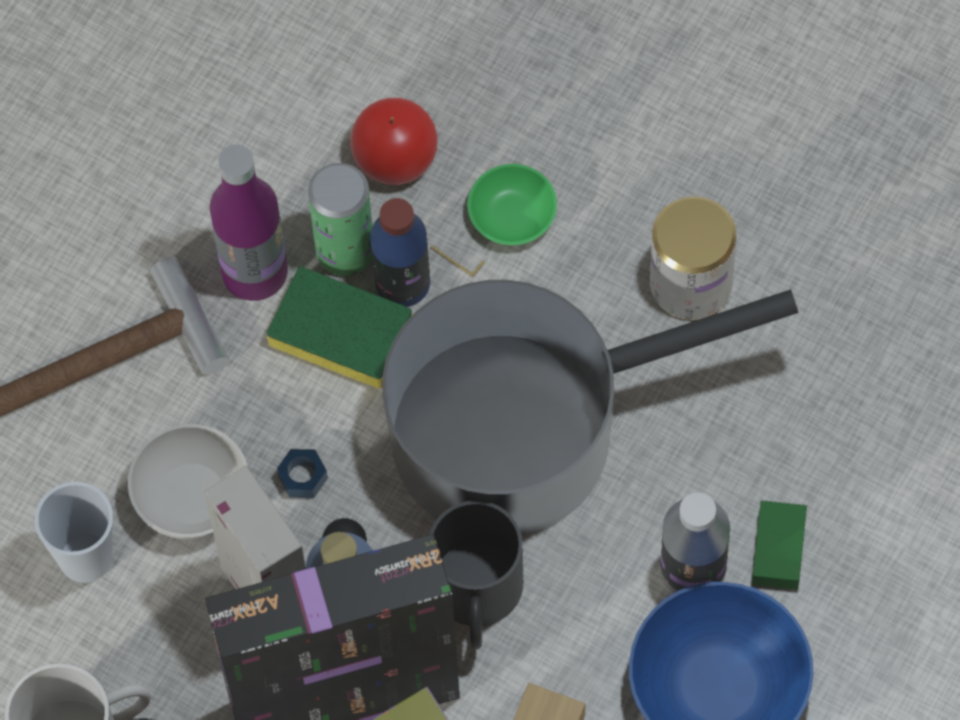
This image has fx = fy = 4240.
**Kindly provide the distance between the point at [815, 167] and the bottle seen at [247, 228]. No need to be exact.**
about 54 centimetres

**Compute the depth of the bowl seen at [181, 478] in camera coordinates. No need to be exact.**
about 373 centimetres

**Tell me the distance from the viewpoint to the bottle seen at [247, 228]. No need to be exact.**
about 367 centimetres

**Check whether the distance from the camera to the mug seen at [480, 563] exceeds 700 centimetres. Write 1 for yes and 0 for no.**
0

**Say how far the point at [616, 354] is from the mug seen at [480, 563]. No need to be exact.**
about 22 centimetres

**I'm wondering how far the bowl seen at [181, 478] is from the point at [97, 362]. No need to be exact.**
about 13 centimetres

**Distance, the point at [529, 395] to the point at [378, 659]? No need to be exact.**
about 36 centimetres

